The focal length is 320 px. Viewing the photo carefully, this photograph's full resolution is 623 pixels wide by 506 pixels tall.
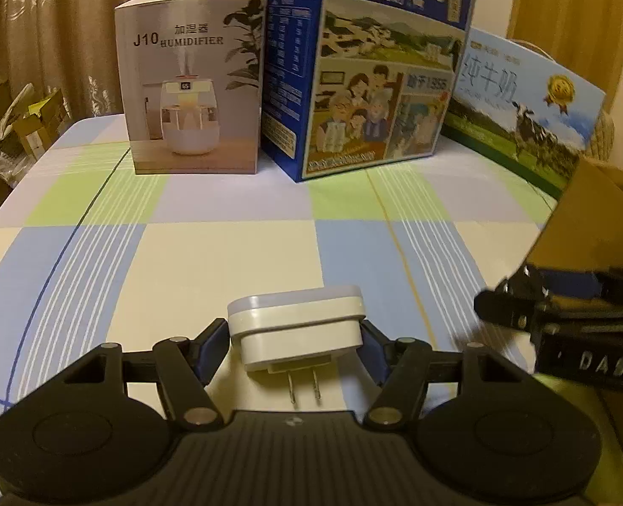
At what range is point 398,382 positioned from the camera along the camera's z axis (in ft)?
0.249

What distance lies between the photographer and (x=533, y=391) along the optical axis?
0.060m

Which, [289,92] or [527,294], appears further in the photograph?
[289,92]

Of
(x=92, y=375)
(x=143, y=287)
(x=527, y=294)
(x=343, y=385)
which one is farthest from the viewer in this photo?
(x=143, y=287)

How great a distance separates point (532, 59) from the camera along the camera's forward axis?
0.309 metres

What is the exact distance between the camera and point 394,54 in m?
0.257

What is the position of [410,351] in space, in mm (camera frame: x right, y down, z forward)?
(32, 31, 94)

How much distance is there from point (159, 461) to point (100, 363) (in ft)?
0.160

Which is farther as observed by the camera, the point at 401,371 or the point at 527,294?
the point at 527,294

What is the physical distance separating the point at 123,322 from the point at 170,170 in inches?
6.89

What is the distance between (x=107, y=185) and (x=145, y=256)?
12.4 cm

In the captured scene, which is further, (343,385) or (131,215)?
(131,215)

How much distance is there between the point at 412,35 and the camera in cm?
25.0

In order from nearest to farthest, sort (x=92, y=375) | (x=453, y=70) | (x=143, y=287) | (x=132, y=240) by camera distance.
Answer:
(x=92, y=375) < (x=143, y=287) < (x=132, y=240) < (x=453, y=70)

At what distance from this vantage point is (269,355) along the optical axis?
0.387 ft

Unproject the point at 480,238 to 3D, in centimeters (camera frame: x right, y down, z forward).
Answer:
(17.0, -1.4, 28.8)

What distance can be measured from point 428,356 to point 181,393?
0.236 feet

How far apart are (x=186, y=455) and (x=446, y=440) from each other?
0.164 ft

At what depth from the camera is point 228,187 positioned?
290 millimetres

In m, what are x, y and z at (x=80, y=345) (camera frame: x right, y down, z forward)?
(-0.146, 0.060, 0.156)

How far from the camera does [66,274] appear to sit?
0.190 m

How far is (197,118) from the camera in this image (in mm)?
258

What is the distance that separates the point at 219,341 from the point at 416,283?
6.45 inches
